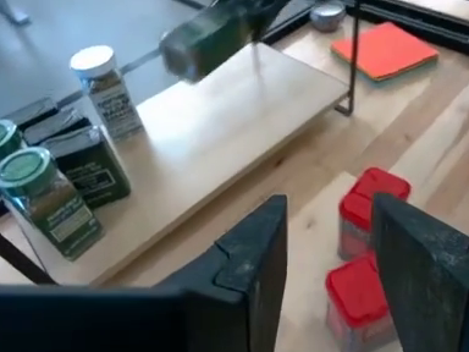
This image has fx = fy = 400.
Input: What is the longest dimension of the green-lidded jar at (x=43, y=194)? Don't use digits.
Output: One hundred eleven millimetres
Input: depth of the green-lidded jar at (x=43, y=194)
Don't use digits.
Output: Three hundred twenty-one millimetres
